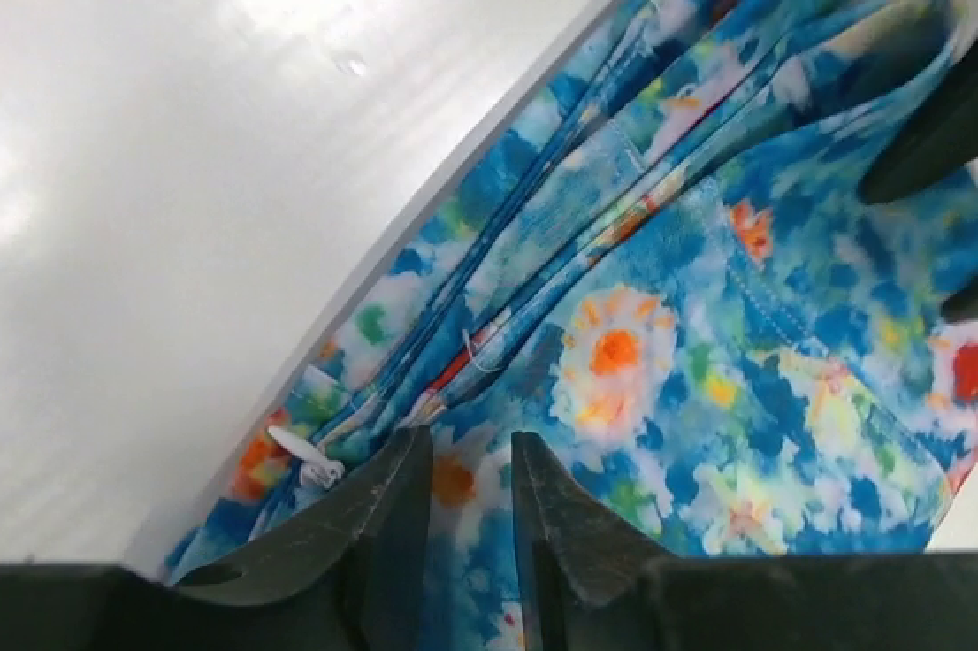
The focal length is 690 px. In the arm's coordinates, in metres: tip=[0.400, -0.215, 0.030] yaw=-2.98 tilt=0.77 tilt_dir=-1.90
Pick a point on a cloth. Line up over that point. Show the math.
Cloth: pixel (669, 294)
Going straight down, the gripper lands at: (465, 440)
Gap right in the picture ≈ 0.053 m
Gap up in the picture ≈ 0.029 m
Picture right, in the arm's axes = (cos(yaw), sin(yaw)) = (cos(-2.98), sin(-2.98)) = (-0.987, -0.161)
Picture up, in the arm's axes = (-sin(yaw), cos(yaw)) = (0.161, -0.987)
Move = gap right * picture right + gap up * picture up = 0.053 * (-0.987, -0.161) + 0.029 * (0.161, -0.987) = (-0.048, -0.037) m
Goal = tip + move = (0.400, -0.215) + (-0.048, -0.037) = (0.352, -0.252) m
Length of the move = sqrt((-0.048)^2 + (-0.037)^2) = 0.061 m
Lined up before the move (within 0.02 m)? 0.061 >= 0.02, so no
